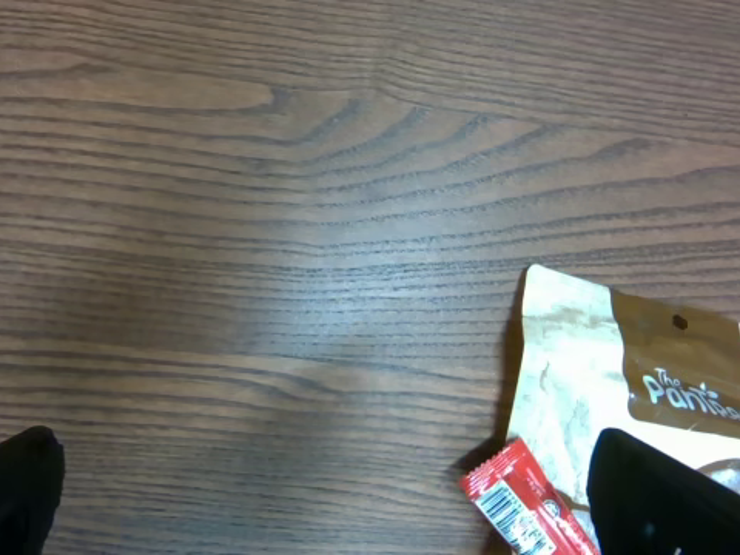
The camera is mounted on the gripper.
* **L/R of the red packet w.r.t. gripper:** right
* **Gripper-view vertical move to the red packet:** down
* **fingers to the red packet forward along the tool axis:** 8.1 cm
